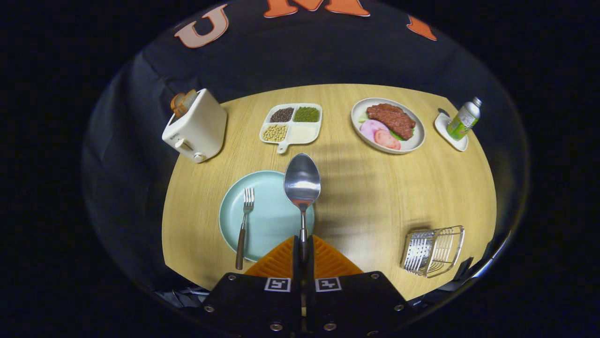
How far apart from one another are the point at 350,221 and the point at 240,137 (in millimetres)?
402

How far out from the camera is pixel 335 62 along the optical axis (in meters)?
0.418

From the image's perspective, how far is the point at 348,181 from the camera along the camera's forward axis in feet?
1.021

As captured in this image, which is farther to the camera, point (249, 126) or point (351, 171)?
point (249, 126)

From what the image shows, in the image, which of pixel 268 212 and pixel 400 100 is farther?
pixel 400 100

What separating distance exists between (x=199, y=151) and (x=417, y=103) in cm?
73.3

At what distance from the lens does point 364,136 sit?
32.1 centimetres

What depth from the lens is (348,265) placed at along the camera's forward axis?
86mm

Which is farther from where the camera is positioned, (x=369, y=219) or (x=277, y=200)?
(x=277, y=200)

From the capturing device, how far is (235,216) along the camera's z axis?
1.008 feet

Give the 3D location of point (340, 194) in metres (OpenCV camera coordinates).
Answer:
(0.073, 0.044, 0.304)

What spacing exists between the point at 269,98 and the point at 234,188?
41.9cm

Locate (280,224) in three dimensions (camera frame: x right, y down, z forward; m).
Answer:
(-0.048, 0.114, 0.291)

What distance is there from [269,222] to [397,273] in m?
0.301

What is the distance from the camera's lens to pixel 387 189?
286 mm

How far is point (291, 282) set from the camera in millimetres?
64

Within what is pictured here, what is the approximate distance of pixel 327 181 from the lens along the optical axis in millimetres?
321
